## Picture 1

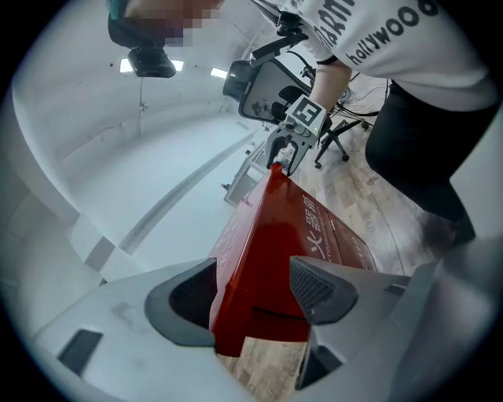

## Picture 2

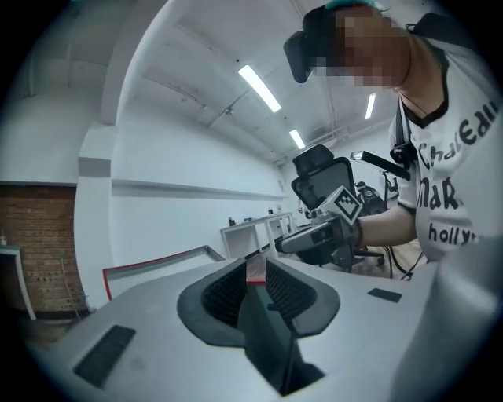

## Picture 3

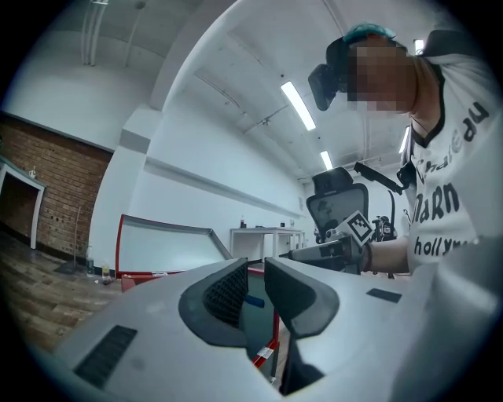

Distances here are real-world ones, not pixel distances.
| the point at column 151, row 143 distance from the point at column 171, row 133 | 0.41 m |
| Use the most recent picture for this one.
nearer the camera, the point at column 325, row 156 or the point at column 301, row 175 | the point at column 325, row 156 |
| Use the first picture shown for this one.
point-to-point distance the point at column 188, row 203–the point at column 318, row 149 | 2.13 m |
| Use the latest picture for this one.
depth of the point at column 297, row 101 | 1.67 m |
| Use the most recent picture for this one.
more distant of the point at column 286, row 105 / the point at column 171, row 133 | the point at column 286, row 105 |
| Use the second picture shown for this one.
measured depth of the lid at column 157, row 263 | 0.26 m |
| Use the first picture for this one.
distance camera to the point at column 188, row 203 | 1.80 m |
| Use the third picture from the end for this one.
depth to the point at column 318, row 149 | 1.45 m |
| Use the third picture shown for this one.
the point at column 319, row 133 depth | 2.86 m |
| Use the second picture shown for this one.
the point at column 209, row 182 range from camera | 2.04 m |
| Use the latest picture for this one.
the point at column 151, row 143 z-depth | 1.15 m |
